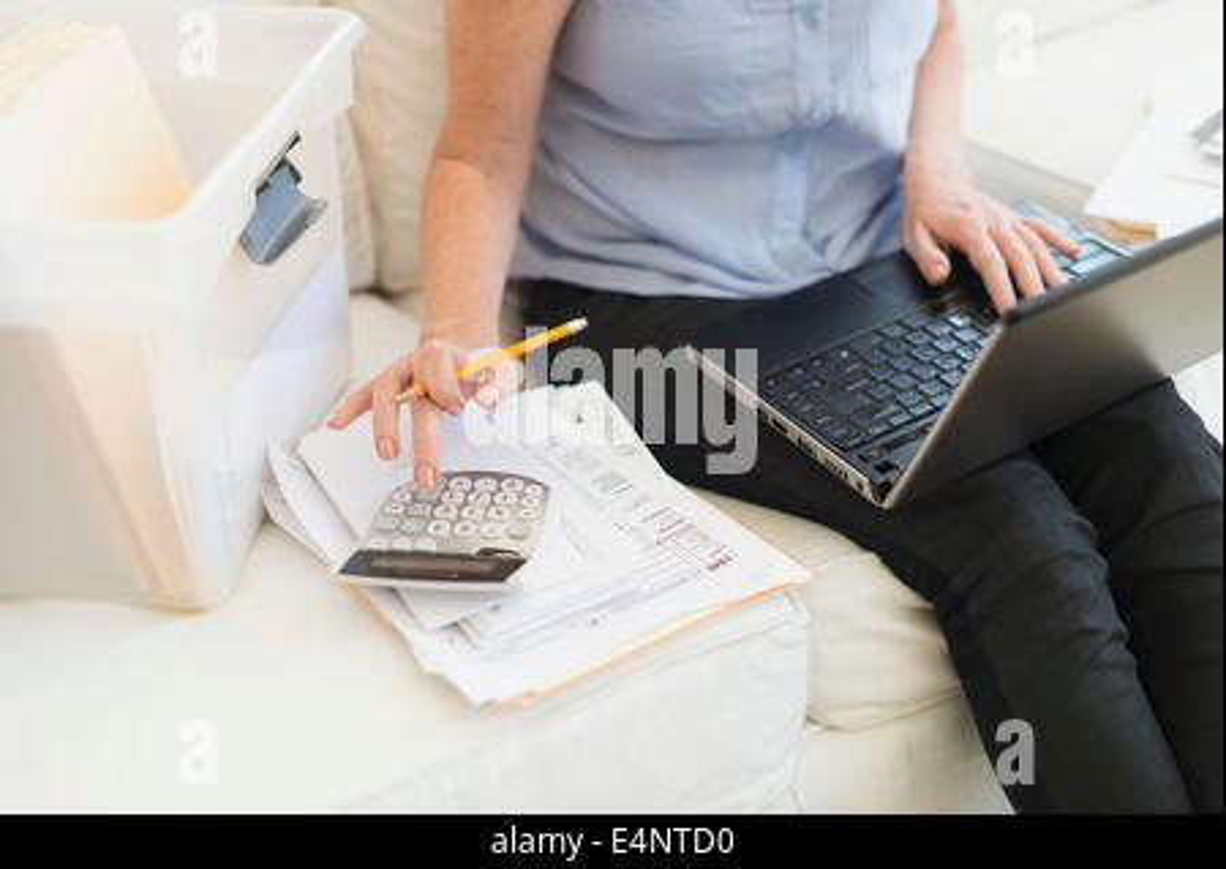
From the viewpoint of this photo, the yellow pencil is 1.30 m away.
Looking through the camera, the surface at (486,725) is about 1.18 m away.
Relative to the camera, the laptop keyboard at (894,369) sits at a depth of 1.40 m.
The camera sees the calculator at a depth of 1.25 m.
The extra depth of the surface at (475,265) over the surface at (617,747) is 0.22 m.
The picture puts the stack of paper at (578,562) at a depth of 1.26 m.
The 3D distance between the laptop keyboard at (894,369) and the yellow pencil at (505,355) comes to 0.29 m.
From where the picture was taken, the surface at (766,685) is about 1.25 m away.
